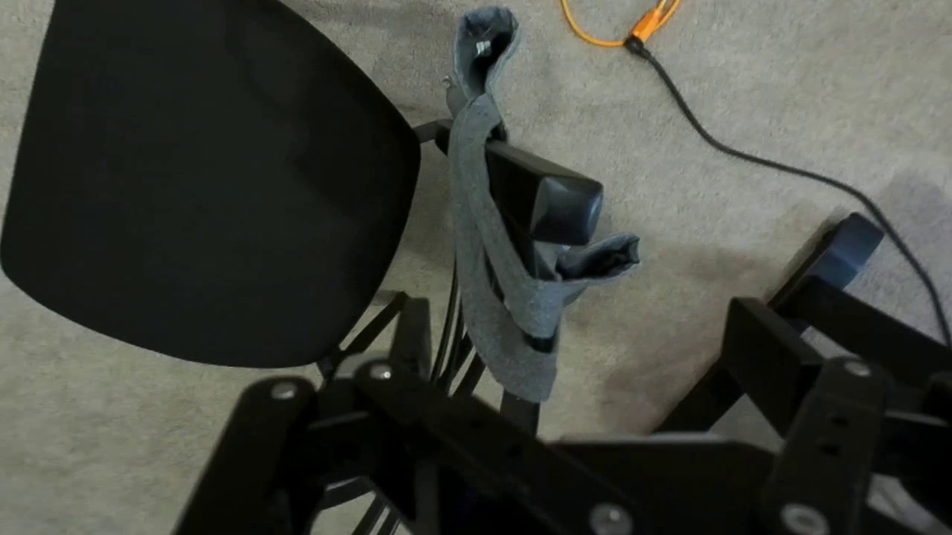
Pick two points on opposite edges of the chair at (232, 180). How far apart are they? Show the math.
Actual size ≈ 43.9 cm
Opposite edges: (18, 157), (410, 200)
Size in pixels = √((410 - 18)² + (200 - 157)²) = 394 px
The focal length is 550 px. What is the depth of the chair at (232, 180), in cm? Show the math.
Distance = focal length × actual size / size in pixels = 550 × 43.9 / 394 = 61.3 cm
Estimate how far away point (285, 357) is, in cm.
68.9
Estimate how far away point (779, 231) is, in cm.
108.5
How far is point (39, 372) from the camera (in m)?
1.236
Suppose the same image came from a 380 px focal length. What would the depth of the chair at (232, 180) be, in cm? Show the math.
Distance = focal length × actual size / size in pixels = 380 × 43.9 / 394 = 42.3 cm
